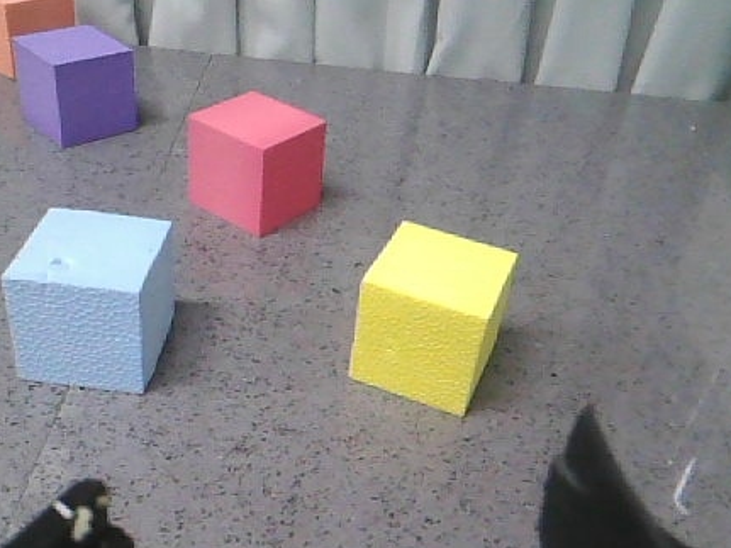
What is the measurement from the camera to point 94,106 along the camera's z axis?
578 millimetres

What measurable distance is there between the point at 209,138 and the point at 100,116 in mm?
130

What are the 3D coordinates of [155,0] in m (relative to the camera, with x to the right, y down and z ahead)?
(-0.187, -0.242, 0.744)

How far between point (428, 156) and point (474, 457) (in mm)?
308

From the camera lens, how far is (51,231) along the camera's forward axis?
1.257ft

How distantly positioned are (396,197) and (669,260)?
17.9 centimetres

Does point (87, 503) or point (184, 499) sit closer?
point (87, 503)

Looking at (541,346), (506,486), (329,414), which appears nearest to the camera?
(506,486)

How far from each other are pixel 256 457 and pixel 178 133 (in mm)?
330

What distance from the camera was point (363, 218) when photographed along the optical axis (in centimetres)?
54.6

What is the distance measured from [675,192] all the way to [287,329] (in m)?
0.338

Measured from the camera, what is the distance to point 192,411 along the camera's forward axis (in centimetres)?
38.0

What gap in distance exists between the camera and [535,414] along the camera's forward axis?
0.407 m

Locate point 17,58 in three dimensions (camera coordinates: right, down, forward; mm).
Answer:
(-242, -150, 578)

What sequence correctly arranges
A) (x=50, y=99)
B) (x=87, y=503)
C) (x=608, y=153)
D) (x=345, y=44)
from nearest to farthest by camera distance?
(x=87, y=503) < (x=50, y=99) < (x=608, y=153) < (x=345, y=44)

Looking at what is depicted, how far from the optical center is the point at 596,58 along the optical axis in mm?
767

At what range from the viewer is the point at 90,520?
97 mm

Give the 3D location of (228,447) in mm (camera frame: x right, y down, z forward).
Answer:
(-61, 77, 364)

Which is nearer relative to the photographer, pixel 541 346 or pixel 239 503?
pixel 239 503

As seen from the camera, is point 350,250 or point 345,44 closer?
point 350,250

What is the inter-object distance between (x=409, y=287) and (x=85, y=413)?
0.158 meters

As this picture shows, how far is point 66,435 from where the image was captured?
0.358m

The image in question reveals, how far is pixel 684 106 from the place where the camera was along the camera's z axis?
2.536 ft
